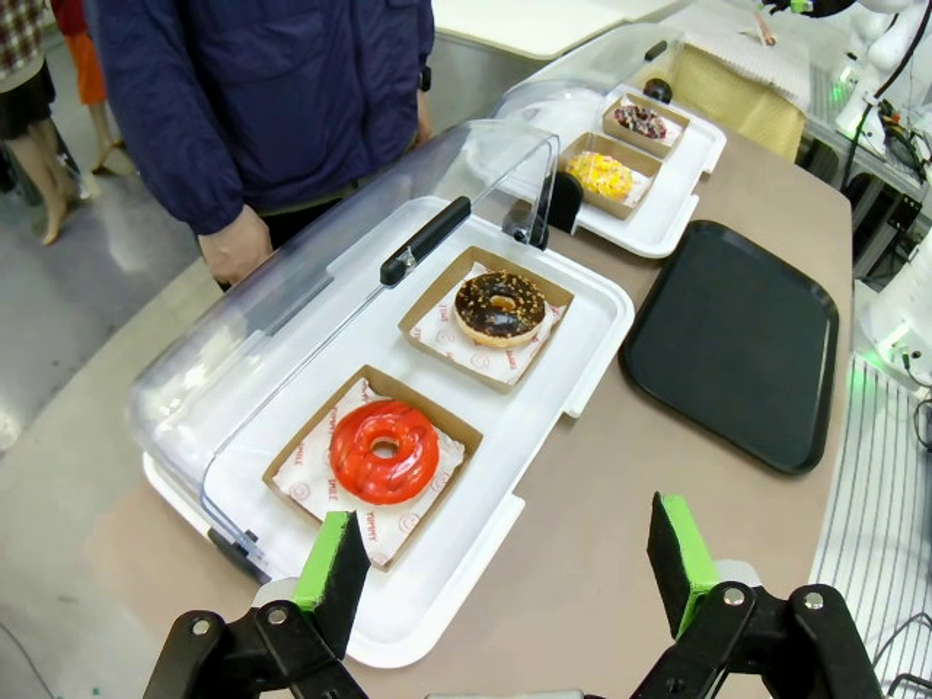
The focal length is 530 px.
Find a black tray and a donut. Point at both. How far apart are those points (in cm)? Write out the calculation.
Black tray: at (733, 338), depth ~ 58.5 cm
Donut: at (376, 479), depth ~ 40.5 cm
Offset across the image ~ 41.3 cm
Depth offset = 58.5 - 40.5 = 18.0 cm
Straight-line distance = sqrt(offset across the image**2 + depth offset**2) = sqrt(41.3**2 + 18.0**2) = 45.1 cm
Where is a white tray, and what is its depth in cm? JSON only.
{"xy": [409, 603], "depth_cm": 38.1}
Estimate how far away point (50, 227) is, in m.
1.76
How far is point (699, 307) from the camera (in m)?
0.61
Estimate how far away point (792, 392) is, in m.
0.55
